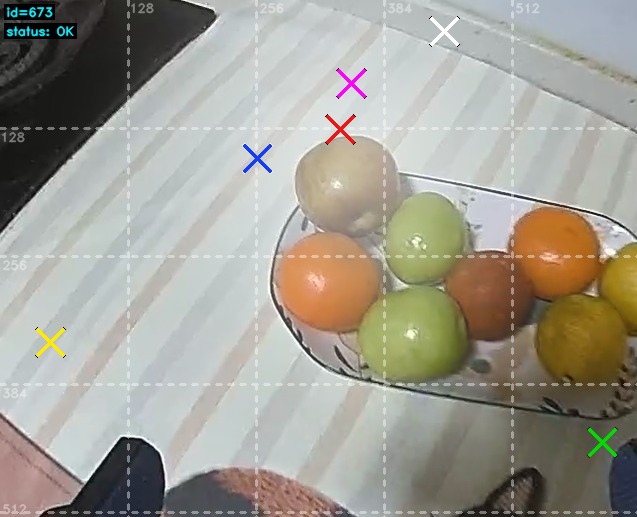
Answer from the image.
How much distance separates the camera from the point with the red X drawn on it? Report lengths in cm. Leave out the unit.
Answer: 49.3
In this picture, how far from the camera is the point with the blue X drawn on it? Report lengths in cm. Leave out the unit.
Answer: 47.8
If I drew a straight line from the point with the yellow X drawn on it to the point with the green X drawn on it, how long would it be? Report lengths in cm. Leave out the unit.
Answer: 38.2
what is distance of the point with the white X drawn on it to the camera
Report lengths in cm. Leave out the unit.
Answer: 53.1
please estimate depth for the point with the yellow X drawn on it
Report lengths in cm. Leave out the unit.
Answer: 39.9
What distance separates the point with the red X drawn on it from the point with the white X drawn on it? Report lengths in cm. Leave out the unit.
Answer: 14.8
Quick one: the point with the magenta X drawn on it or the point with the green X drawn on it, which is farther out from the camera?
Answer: point with the magenta X drawn on it
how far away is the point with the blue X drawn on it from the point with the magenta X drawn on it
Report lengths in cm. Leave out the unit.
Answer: 11.6
